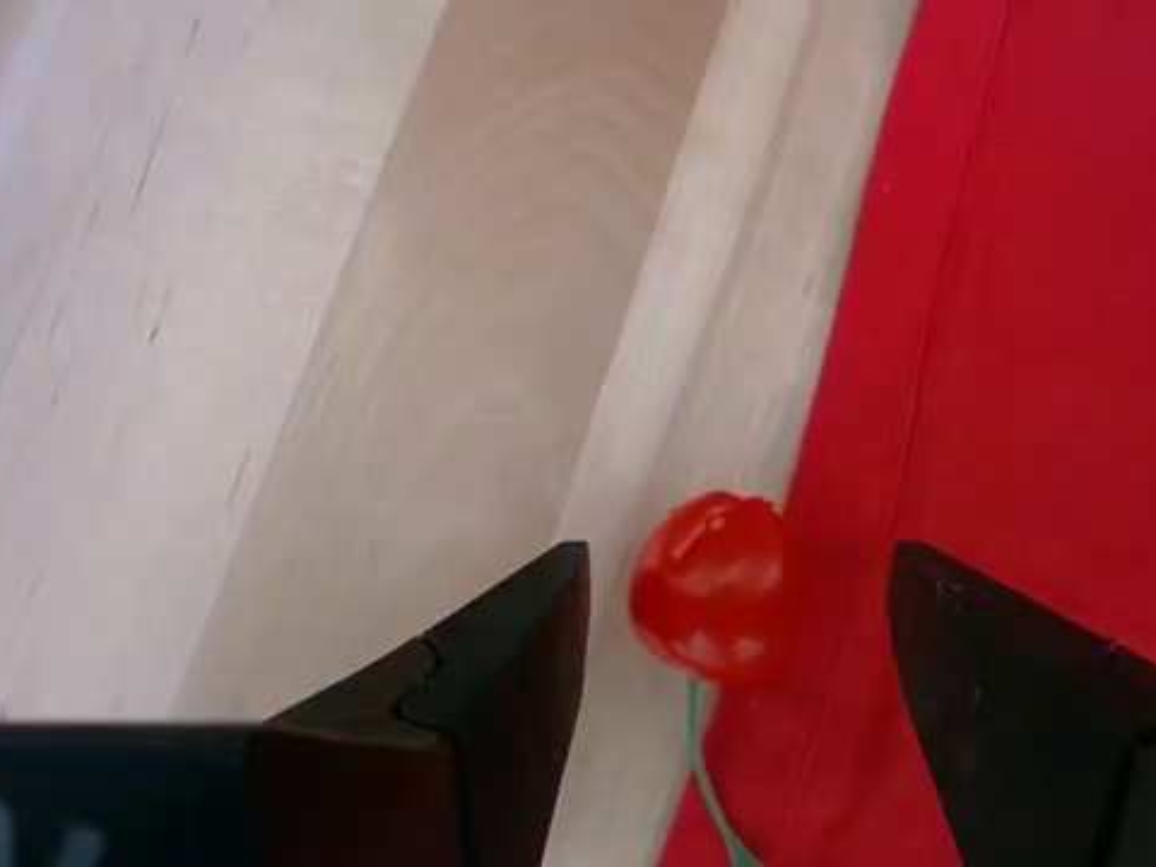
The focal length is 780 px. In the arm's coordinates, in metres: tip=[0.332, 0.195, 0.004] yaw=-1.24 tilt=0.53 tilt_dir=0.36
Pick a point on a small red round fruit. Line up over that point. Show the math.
Small red round fruit: at (706, 586)
Going straight down, the gripper lands at: (746, 578)
Error right in the picture: about -0.006 m
Error up in the picture: about -0.001 m
Picture right, in the arm's axes = (cos(yaw), sin(yaw)) = (cos(-1.24), sin(-1.24)) = (0.325, -0.946)
Picture up, in the arm's axes = (-sin(yaw), cos(yaw)) = (0.946, 0.325)
Move = error right * picture right + error up * picture up = -0.006 * (0.325, -0.946) + (-0.001) * (0.946, 0.325) = (-0.003, 0.005) m
Target = tip + move = (0.332, 0.195) + (-0.003, 0.005) = (0.329, 0.200) m
Distance to move = sqrt((-0.003)^2 + 0.005^2) = 0.006 m
Lined up already (within 0.02 m)? 0.006 < 0.02, so yes
